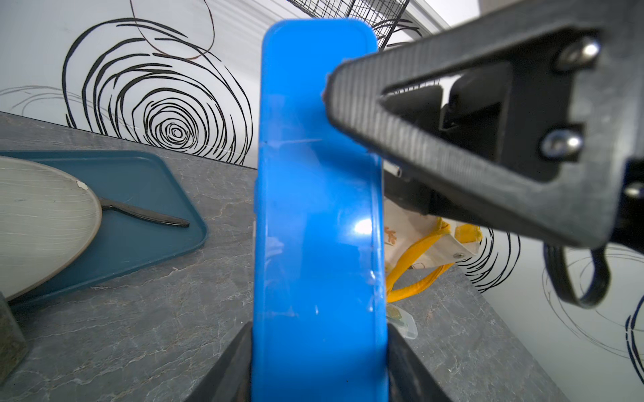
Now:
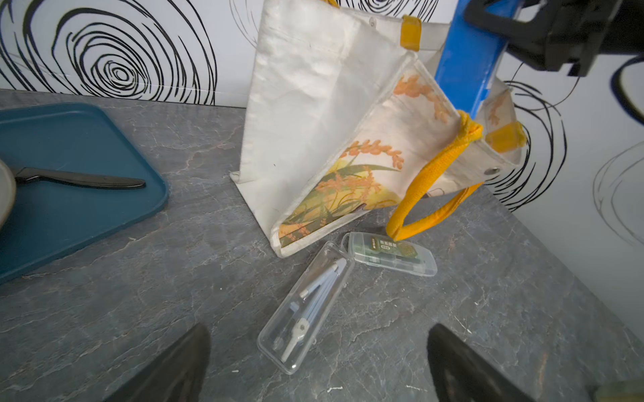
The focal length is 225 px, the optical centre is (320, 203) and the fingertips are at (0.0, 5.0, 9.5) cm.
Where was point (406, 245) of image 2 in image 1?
[392, 308]
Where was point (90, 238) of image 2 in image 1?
[147, 263]
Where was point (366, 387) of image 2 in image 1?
out of view
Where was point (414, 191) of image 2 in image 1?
[403, 263]
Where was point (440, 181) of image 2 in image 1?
[422, 258]
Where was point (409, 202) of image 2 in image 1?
[398, 271]
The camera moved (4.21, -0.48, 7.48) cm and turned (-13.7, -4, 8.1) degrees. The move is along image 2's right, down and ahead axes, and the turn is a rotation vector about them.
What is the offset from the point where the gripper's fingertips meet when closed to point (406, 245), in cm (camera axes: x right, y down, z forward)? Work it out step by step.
In image 1: (392, 308)
Lens distortion: small
Without the rotation = (392, 308) rotated by (13.7, 4, -8.1) degrees = (414, 239)
Parallax in x = 414 - 406 = 8 px, too small to triangulate
Depth by eye ~ 32.5 cm
Right of the camera ~ 12.5 cm
Down from the camera ~ 5.8 cm
Offset = (right, down, depth) - fingertips = (12.5, 5.8, 32.5) - (0.0, 5.0, 9.5) = (12.5, 0.8, 23.0) cm
Between the fingers? no
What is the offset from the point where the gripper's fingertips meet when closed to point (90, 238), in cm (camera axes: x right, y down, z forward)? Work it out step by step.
In image 1: (147, 263)
Lens distortion: small
Without the rotation = (147, 263) rotated by (13.7, 4, -8.1) degrees = (183, 227)
Parallax in x = 183 - 90 = 93 px
Pixels from centre = 183 - 320 = -137 px
Depth = (focal length * move right - pixels from centre * move ahead) / parallax = (225 * 4.21 - (-137) * 7.48) / 93 = (947.25 - (-1024.76)) / 93 = 1972.01 / 93 = 21.2 cm
Right of the camera ~ -21.7 cm
Down from the camera ~ 3.1 cm
Offset = (right, down, depth) - fingertips = (-21.7, 3.1, 21.2) - (0.0, 5.0, 9.5) = (-21.7, -1.9, 11.7) cm
Between the fingers? no
